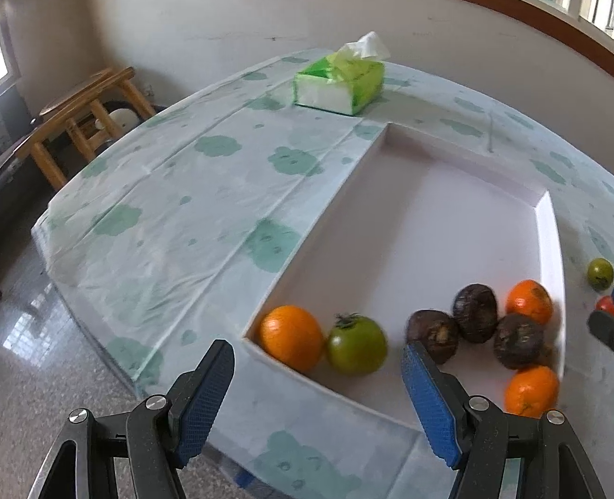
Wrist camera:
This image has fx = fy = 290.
**What distance separates the tissue box @ 338,84 from the camera?
a: 8.0 inches
b: 37.9 inches
c: 13.4 inches
d: 22.6 inches**
c: 13.4 inches

**The green tomato @ 356,346 is how far from the camera?
a: 5.8 inches
b: 3.3 inches**
a: 5.8 inches

**Check whether the distance from the camera to the white tray @ 409,231 exceeds 18 inches.
a: Yes
b: No**
b: No

**Looking at this photo, what's the depth of the point at 561,299?
a: 3.7 inches
b: 6.4 inches**
b: 6.4 inches

**How far does the point at 394,241 lie from the point of view of this shot?
a: 9.0 inches
b: 4.8 inches**
a: 9.0 inches

**How far is the point at 275,325 from where the picture was taken?
a: 6.1 inches
b: 10.2 inches**
a: 6.1 inches

**How far back from the lens is the point at 180,420?
a: 15.3 inches
b: 8.4 inches
c: 2.5 inches
d: 4.6 inches**
c: 2.5 inches

